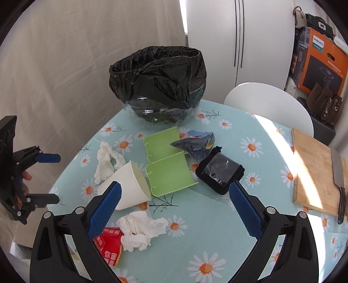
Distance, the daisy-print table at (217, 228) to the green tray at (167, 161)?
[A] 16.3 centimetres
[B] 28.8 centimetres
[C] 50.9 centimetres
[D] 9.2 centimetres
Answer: A
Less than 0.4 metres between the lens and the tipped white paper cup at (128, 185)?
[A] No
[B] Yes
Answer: B
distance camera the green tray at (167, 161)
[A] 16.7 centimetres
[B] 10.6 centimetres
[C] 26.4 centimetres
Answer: C
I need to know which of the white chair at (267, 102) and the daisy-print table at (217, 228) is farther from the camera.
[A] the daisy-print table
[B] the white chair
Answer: B
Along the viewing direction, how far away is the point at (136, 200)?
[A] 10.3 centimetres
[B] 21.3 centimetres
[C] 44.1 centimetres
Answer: B
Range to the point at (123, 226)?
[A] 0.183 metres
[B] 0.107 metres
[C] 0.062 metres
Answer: A
